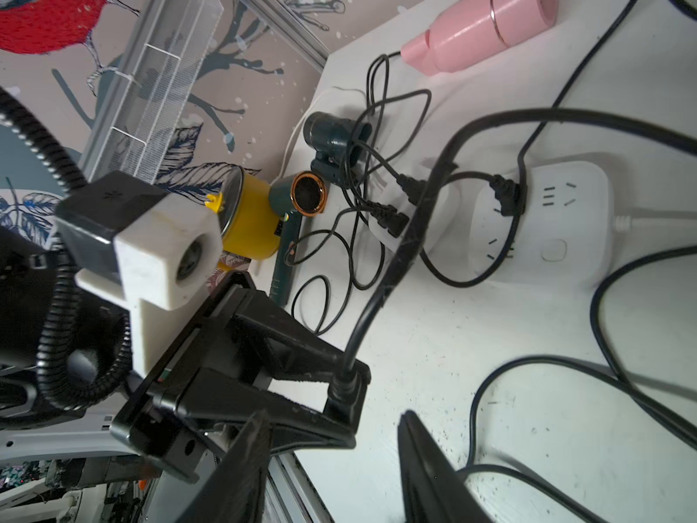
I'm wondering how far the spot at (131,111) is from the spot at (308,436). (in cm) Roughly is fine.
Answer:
64 centimeters
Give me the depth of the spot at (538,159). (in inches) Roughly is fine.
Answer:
The camera is 12 inches from the spot at (538,159).
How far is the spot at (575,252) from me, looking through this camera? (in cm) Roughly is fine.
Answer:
It's 22 centimeters away.
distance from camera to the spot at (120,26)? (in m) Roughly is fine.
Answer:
Somewhere near 0.53 meters.
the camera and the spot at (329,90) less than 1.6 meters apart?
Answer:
Yes
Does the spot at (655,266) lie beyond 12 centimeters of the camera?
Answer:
Yes
